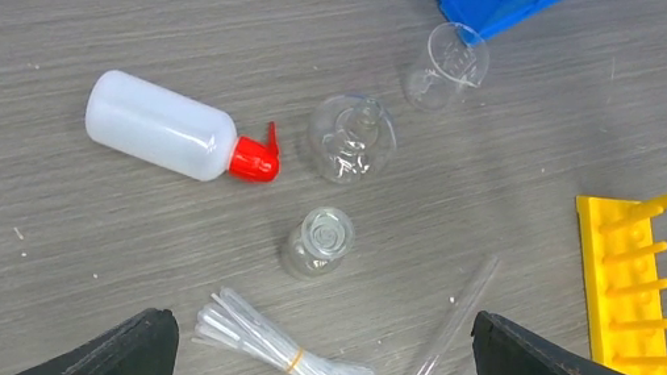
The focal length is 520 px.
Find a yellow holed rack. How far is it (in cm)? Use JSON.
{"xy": [628, 324], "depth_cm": 46.9}
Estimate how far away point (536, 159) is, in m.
0.526
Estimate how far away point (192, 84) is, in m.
0.460
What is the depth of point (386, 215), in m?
0.476
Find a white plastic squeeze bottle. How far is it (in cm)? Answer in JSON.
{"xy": [137, 117], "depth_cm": 38.7}
